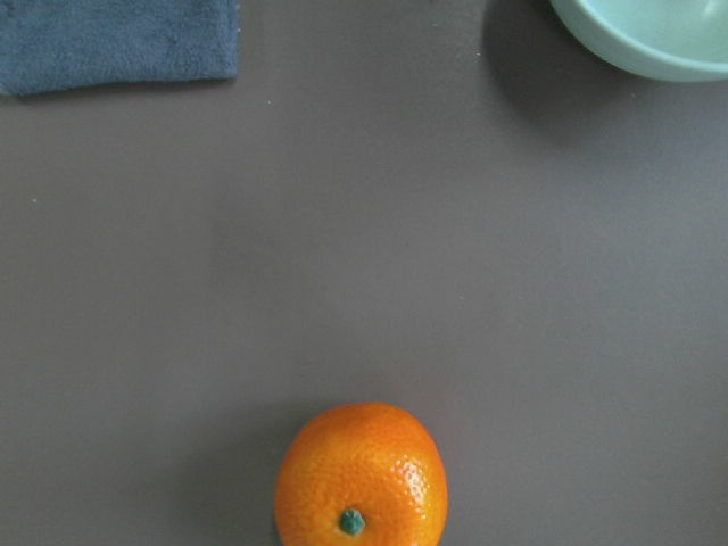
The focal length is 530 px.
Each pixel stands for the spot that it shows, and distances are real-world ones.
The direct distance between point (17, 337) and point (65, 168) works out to 89 mm.
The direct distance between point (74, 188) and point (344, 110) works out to 141 mm.
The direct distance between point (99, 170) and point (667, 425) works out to 300 mm.
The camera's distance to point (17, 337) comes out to 265 mm.
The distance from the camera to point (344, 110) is 255 mm.
